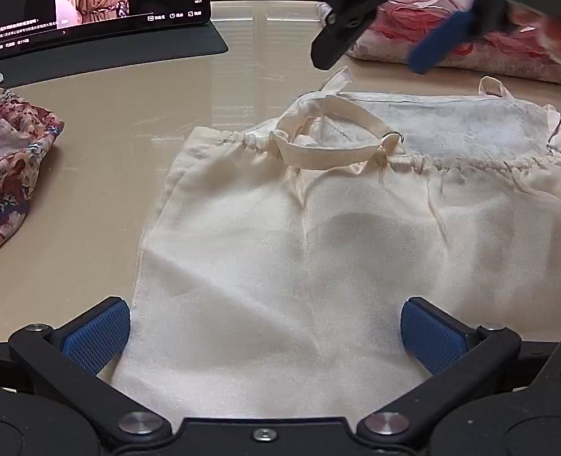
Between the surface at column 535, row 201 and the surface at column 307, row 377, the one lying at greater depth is the surface at column 535, row 201.
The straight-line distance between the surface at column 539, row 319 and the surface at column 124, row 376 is 17 cm.
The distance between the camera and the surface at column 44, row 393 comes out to 7 cm.
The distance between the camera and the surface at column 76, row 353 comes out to 10 cm.
